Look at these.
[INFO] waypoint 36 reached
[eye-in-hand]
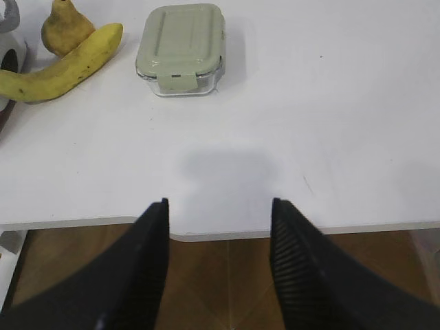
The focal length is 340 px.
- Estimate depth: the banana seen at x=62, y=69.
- 0.438 m
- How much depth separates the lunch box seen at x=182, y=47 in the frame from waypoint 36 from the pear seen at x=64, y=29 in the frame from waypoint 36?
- 0.065 m
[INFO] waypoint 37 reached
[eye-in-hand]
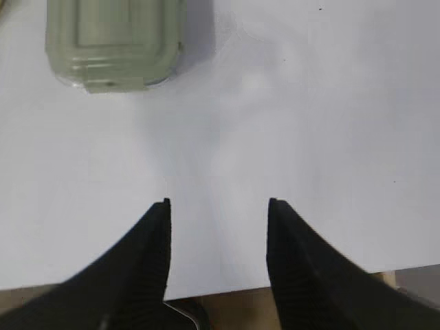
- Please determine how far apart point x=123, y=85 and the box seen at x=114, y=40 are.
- 0.034 m
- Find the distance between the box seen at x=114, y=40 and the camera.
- 0.257 m
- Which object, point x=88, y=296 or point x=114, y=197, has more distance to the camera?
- point x=114, y=197
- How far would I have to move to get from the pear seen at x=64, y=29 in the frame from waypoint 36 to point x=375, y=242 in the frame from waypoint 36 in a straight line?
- 1.053 m
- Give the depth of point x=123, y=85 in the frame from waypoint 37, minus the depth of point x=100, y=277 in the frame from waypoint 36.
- 0.190 m
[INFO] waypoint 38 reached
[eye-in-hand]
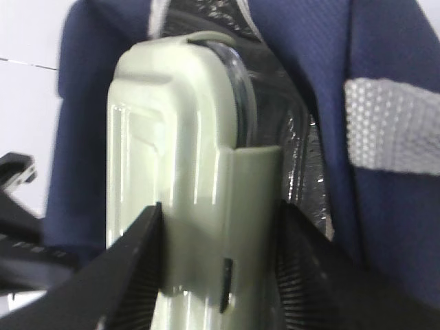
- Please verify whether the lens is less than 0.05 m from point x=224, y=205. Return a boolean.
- false
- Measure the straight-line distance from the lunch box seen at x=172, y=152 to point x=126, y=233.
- 0.026 m
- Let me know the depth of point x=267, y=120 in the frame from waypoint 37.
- 0.315 m
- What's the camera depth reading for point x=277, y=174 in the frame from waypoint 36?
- 0.356 m
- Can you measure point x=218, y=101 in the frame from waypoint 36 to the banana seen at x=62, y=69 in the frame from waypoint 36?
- 0.205 m
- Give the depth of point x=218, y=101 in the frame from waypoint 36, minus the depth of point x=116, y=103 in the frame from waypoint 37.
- 0.114 m
